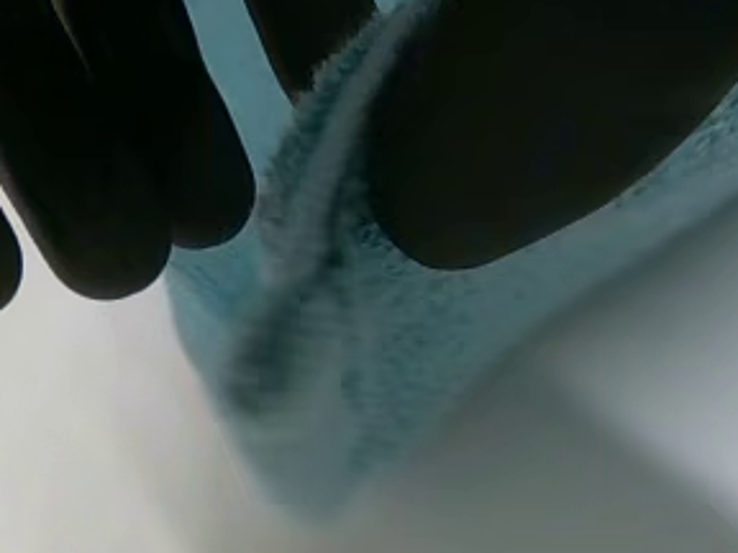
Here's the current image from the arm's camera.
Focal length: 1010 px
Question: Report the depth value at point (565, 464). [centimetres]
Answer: 22.8 cm

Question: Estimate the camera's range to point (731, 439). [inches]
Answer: 8.6 in

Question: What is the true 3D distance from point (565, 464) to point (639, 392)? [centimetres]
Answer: 2.2 cm

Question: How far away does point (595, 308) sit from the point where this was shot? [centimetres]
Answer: 24.2 cm

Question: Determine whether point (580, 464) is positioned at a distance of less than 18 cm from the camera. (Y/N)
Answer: N

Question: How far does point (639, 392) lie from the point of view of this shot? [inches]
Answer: 9.0 in

